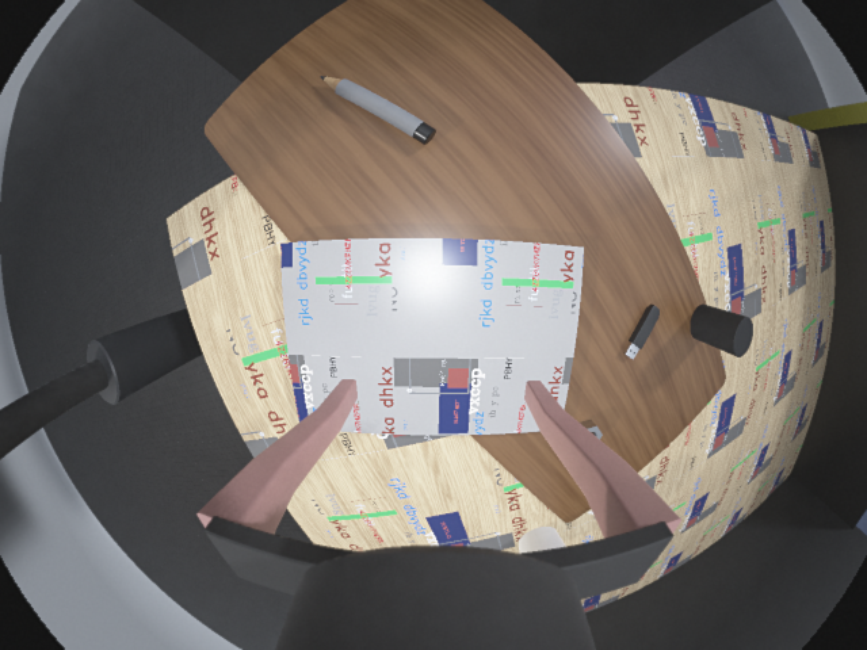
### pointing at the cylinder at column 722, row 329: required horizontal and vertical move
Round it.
The move is 26 cm right and 1 cm up.

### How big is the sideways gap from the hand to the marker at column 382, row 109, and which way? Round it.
Probably 4 cm left.

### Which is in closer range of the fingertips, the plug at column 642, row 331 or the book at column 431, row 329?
closer: the book

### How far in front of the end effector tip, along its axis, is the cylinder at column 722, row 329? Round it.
Something like 6 cm.

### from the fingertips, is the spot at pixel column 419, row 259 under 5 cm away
No.

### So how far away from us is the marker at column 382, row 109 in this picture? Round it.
About 18 cm from the camera.

